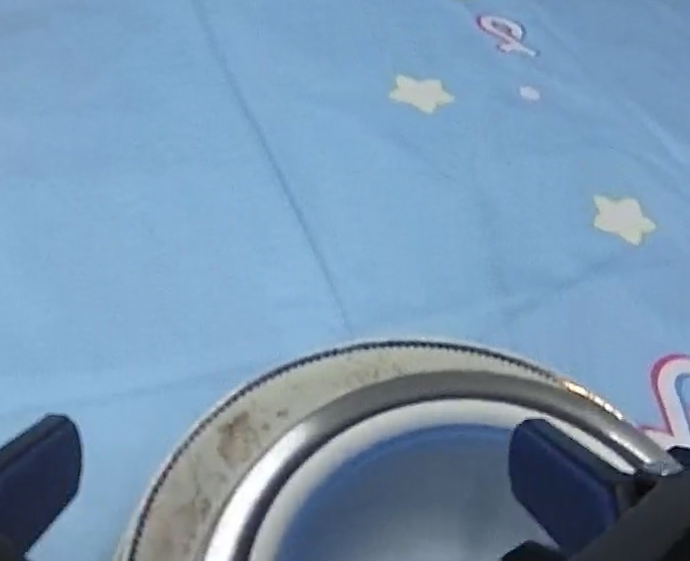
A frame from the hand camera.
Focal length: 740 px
The spot at pixel (306, 248) has a depth from the camera of 32.0 cm.
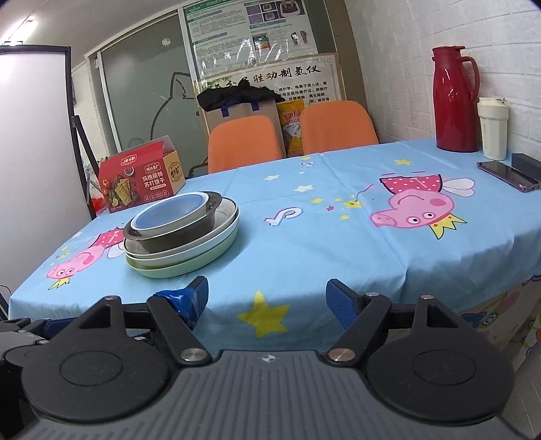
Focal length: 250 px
The spot at pixel (182, 211) has a depth from the camera of 36.0 cm.
